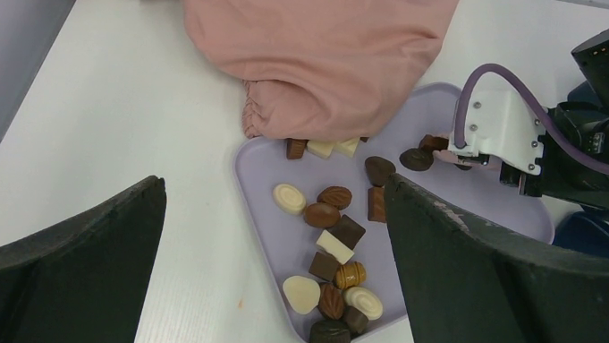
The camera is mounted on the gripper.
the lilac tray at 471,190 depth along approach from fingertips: 14.4 cm
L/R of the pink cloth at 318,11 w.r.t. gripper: right
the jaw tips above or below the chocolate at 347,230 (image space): above
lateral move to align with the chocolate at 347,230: 7.0 cm to the right
